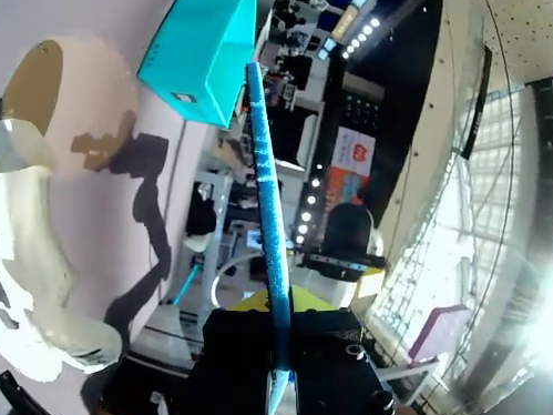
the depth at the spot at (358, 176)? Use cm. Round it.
It's roughly 625 centimeters from the lens.
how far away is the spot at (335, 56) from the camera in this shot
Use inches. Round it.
I'd say 218 inches.
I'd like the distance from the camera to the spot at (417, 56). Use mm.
Roughly 4711 millimeters.
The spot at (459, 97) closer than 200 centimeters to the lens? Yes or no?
no
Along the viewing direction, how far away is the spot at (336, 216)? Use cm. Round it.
33 centimeters.
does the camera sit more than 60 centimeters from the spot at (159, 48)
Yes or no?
no
